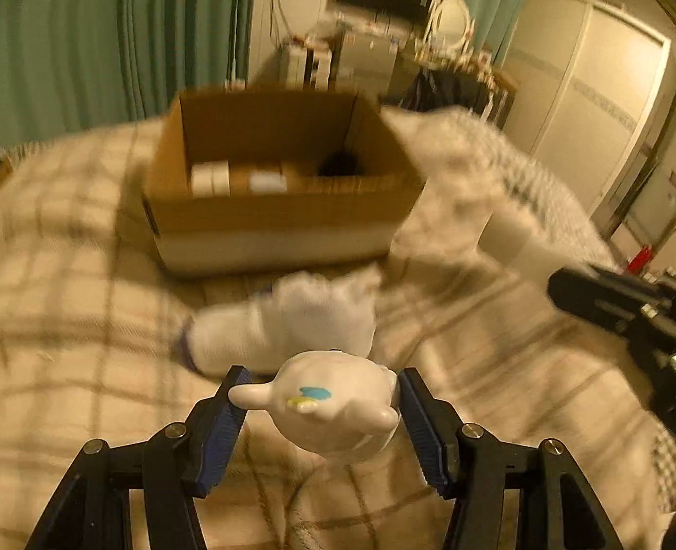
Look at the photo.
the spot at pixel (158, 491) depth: 44 mm
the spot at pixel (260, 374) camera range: 188 mm
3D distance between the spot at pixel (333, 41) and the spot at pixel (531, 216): 1890 mm
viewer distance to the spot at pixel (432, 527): 110 mm
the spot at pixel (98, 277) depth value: 174 mm
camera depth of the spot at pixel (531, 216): 309 mm
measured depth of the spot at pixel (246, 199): 187 mm
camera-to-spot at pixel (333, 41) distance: 1501 mm
